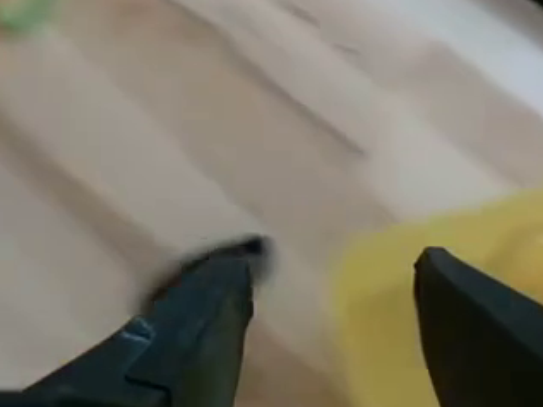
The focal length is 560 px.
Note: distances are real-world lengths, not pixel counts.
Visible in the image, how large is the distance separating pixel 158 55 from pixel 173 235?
9.3cm

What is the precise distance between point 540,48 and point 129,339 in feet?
0.897

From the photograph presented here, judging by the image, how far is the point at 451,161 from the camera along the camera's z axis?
255 mm

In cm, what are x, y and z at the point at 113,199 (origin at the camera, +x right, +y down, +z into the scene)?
(-7.0, -0.2, 25.2)

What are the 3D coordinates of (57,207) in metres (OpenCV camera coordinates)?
(-0.095, 0.002, 0.251)

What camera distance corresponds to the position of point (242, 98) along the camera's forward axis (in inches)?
10.53

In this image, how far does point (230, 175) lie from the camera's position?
0.255m

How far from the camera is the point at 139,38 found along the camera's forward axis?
0.279 m

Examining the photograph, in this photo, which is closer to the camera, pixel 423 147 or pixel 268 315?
pixel 268 315

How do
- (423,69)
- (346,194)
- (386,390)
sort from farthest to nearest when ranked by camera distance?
(423,69), (346,194), (386,390)

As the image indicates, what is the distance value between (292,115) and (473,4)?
4.58 inches

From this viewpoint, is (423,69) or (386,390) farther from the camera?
(423,69)

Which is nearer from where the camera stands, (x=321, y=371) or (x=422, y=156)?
(x=321, y=371)

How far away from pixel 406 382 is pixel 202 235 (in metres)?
0.104

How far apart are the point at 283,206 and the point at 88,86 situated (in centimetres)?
11.3

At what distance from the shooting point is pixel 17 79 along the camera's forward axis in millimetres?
272

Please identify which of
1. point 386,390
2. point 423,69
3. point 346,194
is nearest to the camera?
point 386,390

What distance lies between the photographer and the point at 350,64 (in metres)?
0.273

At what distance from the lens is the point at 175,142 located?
0.260m

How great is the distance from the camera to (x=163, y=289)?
0.784ft

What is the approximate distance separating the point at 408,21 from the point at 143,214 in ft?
0.539

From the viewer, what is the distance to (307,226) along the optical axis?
0.247m

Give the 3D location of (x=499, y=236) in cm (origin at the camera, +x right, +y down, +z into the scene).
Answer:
(9.9, 1.4, 24.0)
